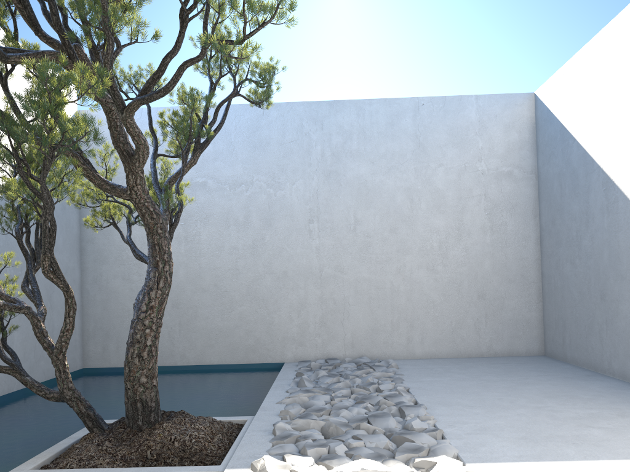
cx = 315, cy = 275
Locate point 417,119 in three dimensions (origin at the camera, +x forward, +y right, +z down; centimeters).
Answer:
(573, 108, -164)

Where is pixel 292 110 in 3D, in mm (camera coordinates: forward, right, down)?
(5760, -238, -1743)

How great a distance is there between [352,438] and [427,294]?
3160 millimetres

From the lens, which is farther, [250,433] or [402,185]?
[402,185]

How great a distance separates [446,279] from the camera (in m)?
5.69

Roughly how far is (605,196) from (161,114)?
3.42m

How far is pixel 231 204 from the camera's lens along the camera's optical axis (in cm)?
576

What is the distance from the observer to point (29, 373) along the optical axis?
473cm

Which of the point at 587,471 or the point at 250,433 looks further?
the point at 250,433

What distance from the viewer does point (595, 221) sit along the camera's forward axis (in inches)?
177

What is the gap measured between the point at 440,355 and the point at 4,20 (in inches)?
183

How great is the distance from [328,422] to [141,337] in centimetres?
111

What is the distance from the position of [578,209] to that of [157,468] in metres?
4.10

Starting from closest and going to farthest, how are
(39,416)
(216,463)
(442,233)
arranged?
(216,463)
(39,416)
(442,233)

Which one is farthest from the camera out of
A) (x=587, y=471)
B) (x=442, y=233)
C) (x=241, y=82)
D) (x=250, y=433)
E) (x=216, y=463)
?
(x=442, y=233)

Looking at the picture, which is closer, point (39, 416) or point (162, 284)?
point (162, 284)

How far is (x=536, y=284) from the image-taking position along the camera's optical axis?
18.6 feet

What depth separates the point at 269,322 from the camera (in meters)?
5.73

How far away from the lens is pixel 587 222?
4.63m

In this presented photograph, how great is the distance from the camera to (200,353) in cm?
574

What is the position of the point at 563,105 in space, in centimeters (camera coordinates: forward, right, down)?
(502, 230, -157)

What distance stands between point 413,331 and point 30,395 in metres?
3.62

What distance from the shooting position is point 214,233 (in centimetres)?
576
